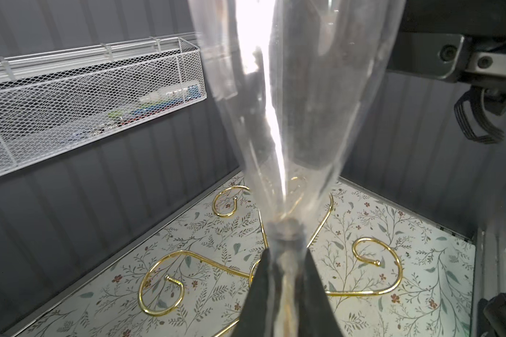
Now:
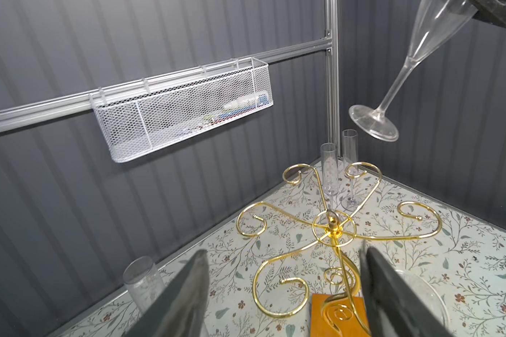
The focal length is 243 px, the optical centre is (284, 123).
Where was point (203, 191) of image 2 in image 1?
[115, 203]
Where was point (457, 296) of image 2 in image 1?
[392, 297]
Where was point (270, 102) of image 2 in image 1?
[203, 96]
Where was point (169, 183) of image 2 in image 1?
[61, 200]
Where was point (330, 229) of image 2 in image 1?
moved
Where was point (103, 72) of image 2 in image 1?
out of view
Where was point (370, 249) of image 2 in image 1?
on the gripper
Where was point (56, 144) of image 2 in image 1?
out of view
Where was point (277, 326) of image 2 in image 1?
out of view
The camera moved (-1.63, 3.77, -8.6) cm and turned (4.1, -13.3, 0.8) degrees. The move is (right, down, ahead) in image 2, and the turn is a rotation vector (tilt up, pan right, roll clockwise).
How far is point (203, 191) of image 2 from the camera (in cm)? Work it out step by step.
Same point in image 1: (115, 203)
Lens distortion: small
Corrected for the turn = (115, 203) rotated by (-4.1, 13.3, -0.8) degrees = (186, 214)
Disparity in y = 214 - 191 = 23 px
Pixels from centre = 214 - 123 = 91 px
Depth = (focal length * move down - pixels from centre * move ahead) / disparity = (243 * 3.77 - 91 * (-8.6)) / 23 = (916.11 - (-782.6)) / 23 = 1698.71 / 23 = 73.9 cm
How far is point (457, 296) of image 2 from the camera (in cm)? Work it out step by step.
Same point in image 1: (392, 297)
Lens distortion: small, but non-square pixels can throw off triangulation
Depth ~ 52.4 cm
